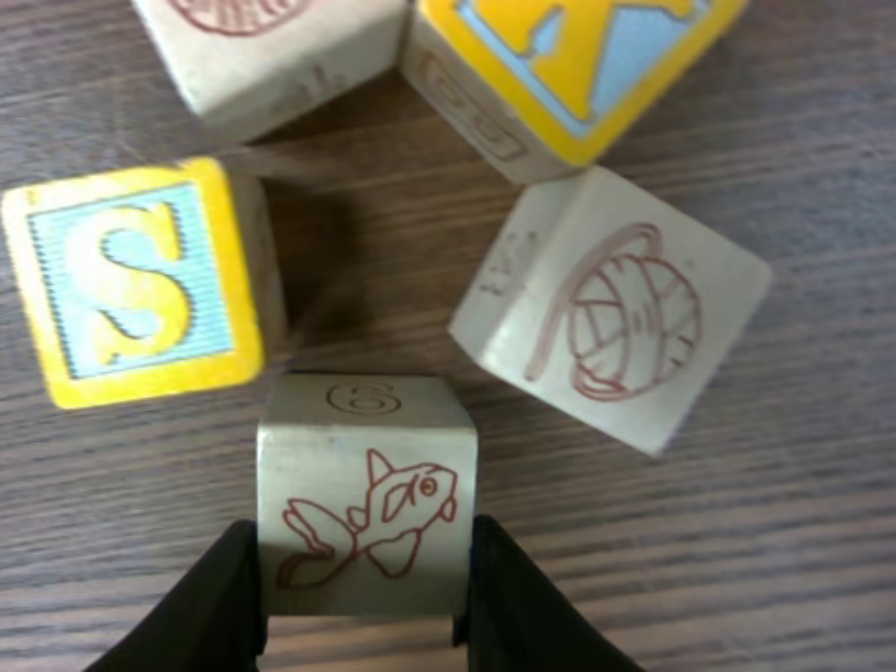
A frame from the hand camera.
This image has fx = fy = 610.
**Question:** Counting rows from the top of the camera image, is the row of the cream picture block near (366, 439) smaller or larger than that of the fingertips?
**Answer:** smaller

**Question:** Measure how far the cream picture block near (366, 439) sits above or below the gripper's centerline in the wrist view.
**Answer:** up 23 millimetres

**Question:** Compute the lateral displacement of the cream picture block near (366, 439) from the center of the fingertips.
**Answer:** right 1 millimetre

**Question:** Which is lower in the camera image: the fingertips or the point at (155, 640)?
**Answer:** the point at (155, 640)

